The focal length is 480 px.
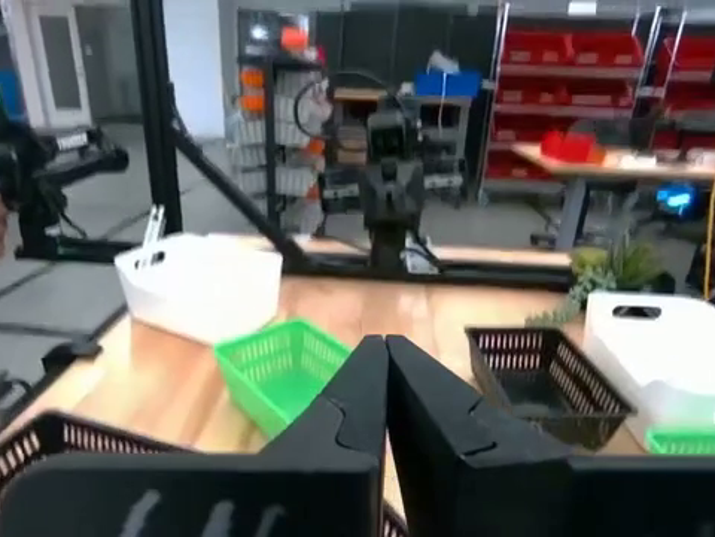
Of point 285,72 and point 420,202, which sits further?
point 285,72

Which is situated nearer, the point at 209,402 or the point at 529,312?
the point at 209,402

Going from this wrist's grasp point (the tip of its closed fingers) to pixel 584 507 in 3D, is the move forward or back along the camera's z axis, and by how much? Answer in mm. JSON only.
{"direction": "back", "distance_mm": 72}

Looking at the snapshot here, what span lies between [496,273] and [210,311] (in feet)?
1.477

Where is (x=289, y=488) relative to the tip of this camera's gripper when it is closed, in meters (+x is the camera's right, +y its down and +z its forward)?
(-0.010, -0.003, -0.074)

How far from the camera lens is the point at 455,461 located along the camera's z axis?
2.44 inches

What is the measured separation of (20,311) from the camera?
6.735 ft

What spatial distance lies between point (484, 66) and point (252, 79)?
2212 millimetres

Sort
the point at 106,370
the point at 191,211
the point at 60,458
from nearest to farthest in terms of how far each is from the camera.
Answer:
the point at 60,458 < the point at 106,370 < the point at 191,211

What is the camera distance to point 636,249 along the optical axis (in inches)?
25.55

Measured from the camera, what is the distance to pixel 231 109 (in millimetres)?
2511

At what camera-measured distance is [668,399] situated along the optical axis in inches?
16.23

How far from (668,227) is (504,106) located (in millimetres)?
1497

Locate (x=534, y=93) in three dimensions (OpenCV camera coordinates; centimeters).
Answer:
(139.5, -138.9, 391.3)

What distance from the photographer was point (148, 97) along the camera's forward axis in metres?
0.673

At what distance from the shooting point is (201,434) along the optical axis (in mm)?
424

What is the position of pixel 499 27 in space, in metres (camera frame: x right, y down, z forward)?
(1.093, -1.858, 3.794)

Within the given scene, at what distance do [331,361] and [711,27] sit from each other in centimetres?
438.7

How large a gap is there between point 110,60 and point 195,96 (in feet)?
2.905

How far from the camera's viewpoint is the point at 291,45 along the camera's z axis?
9.180 feet

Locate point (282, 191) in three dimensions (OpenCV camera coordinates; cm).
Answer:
(-42.1, -42.6, 268.4)

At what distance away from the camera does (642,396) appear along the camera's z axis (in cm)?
44.0

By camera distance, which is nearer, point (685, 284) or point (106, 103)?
point (685, 284)

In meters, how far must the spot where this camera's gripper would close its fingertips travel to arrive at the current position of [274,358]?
0.414

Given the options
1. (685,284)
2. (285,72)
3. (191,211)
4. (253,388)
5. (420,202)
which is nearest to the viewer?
(253,388)

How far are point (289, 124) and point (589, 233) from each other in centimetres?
201.9

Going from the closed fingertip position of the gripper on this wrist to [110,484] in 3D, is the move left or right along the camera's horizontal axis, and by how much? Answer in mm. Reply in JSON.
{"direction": "left", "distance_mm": 23}
